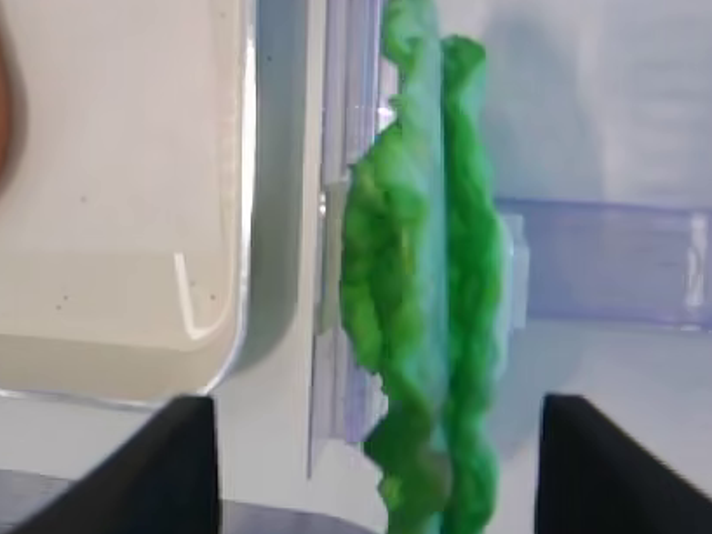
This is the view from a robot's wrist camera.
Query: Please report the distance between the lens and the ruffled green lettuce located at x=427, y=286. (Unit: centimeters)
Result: about 12 centimetres
